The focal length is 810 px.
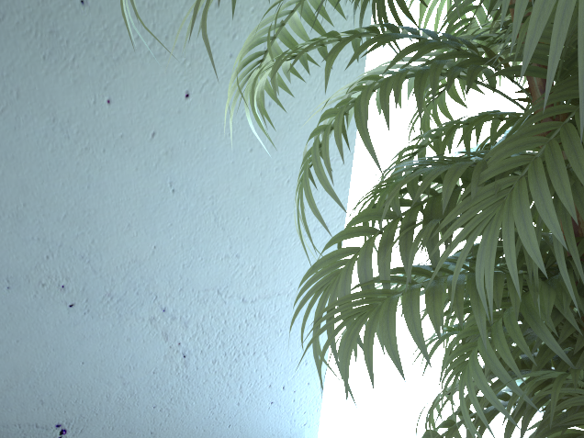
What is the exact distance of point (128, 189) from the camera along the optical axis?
72.0 inches

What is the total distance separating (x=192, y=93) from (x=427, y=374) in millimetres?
1976

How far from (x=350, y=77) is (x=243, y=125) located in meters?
0.26

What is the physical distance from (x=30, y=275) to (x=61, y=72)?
544mm

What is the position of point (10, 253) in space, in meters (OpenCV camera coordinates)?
(-0.63, 0.08, 1.84)

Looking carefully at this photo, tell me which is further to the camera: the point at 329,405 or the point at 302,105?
the point at 329,405

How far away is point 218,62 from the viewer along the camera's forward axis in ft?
5.54

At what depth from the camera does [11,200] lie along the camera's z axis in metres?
1.75

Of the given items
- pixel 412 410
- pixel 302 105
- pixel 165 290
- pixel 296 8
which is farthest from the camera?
pixel 412 410

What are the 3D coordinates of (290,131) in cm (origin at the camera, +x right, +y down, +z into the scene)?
(0, -20, 187)

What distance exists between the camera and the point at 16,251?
6.04ft

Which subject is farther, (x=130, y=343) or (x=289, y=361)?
(x=289, y=361)

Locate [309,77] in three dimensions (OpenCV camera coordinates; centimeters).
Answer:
(4, -31, 179)

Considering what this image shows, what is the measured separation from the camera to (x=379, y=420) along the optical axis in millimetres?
3008

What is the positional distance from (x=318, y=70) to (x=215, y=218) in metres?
0.45

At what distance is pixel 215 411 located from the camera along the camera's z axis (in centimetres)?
249

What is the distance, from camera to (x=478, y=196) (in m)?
0.75

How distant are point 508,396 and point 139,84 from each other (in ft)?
3.26

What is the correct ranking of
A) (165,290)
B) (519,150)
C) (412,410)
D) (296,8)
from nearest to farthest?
(519,150), (296,8), (165,290), (412,410)

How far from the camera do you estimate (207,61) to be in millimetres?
1679

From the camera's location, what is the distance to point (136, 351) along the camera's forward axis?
2193mm

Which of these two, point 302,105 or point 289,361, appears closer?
point 302,105

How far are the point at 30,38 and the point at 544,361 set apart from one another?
3.61 ft
